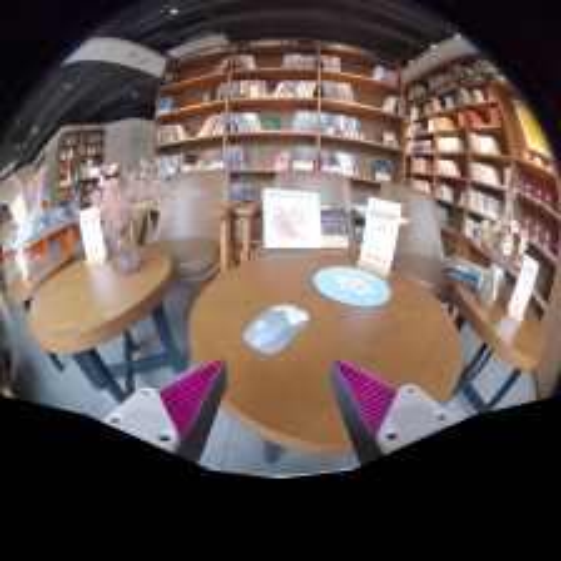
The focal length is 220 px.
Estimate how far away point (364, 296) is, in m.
0.486
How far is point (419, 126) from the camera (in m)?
2.408
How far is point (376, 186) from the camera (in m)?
2.055
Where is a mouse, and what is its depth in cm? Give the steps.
Pixel: (274, 329)
Opposite edges: (262, 314), (289, 340)
Apparent span = sqrt((289 - 262)^2 + (340 - 314)^2) = 37 px
True span: about 6.1 cm
Depth = focal length * true span / apparent span = 220 * 6.1 / 37 = 36.3 cm
